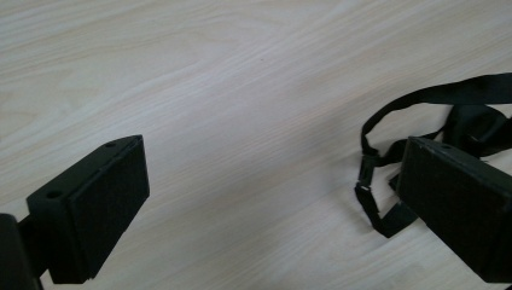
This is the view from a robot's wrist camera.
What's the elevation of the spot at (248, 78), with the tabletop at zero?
Roughly 0.0 cm.
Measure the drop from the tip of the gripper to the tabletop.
Roughly 6.3 cm.
